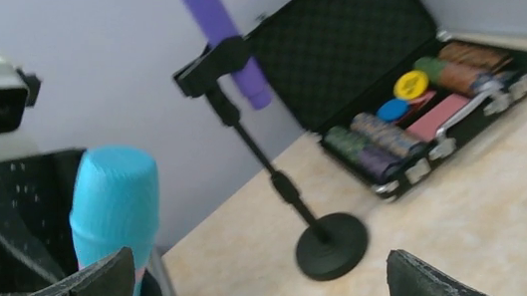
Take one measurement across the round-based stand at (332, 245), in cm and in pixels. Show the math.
Actual size ≈ 10.5 cm
Opposite edges: (304, 274), (359, 219)
Size in pixels = √((359 - 304)² + (274 - 219)²) = 78 px
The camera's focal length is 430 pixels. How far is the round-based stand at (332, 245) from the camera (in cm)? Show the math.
Depth = focal length · actual size / size in pixels = 430 · 10.5 / 78 = 57.9 cm
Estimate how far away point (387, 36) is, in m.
0.752
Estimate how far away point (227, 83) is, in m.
0.805
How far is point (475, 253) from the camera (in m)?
0.478
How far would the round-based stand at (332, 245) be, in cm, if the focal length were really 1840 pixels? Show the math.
Depth = focal length · actual size / size in pixels = 1840 · 10.5 / 78 = 247.7 cm
